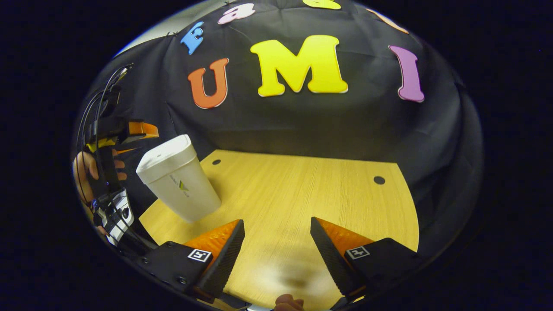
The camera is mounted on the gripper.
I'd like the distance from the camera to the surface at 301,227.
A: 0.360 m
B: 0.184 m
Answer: A
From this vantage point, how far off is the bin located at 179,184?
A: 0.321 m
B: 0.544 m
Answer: A
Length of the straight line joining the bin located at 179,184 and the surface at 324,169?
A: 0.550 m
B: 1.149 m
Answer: A
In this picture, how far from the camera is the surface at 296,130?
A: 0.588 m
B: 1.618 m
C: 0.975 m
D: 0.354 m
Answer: A
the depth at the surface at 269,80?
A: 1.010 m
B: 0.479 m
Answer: B
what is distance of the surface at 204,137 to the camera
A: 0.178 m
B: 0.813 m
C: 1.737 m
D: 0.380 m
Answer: B
